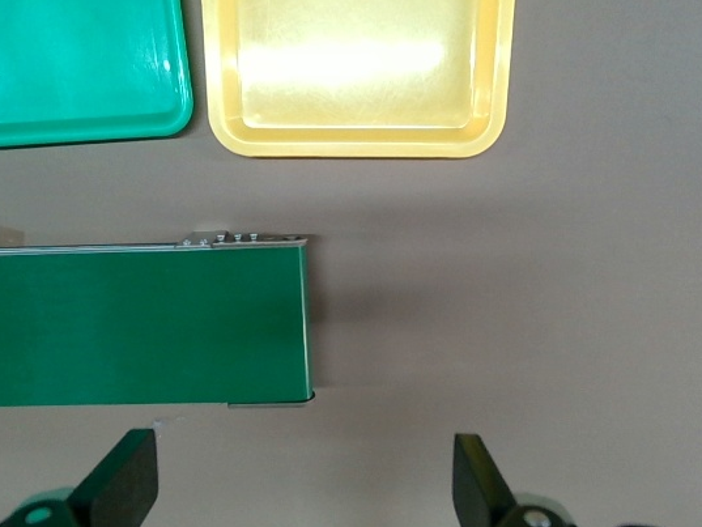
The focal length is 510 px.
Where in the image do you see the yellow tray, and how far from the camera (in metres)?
(358, 49), 0.458 metres

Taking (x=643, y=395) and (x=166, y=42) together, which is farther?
(x=643, y=395)

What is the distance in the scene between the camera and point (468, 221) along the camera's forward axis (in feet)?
1.645

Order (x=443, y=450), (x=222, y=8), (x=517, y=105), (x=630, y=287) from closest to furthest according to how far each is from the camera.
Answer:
(x=222, y=8) < (x=517, y=105) < (x=630, y=287) < (x=443, y=450)

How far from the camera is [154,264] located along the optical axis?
443 millimetres

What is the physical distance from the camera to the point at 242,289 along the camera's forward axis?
45.0 cm

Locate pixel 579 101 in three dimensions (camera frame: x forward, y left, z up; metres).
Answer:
(0.471, -0.213, 0.151)

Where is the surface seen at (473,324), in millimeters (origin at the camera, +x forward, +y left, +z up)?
(530, -128, -64)

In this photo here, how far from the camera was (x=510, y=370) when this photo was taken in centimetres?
54.3

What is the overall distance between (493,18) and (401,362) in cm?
34.2

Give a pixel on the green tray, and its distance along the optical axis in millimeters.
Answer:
(52, 43), 457 millimeters

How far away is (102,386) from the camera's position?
473 mm

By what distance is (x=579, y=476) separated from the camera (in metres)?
0.578

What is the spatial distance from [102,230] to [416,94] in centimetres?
33.7

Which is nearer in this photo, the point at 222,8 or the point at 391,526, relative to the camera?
the point at 222,8

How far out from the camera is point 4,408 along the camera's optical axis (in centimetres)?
55.9

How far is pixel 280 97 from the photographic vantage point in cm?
47.0

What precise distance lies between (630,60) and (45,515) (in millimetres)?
535

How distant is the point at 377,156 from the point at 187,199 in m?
0.191

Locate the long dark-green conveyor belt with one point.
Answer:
[103,324]
